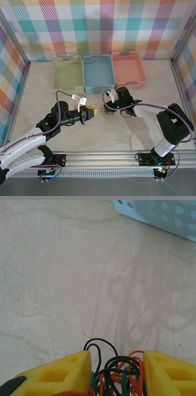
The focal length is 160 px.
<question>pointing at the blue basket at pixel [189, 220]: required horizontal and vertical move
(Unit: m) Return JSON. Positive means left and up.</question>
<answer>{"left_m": -0.067, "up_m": 0.072}</answer>
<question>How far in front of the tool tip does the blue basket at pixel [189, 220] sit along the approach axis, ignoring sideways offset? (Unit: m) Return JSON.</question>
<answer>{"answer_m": 0.095}</answer>
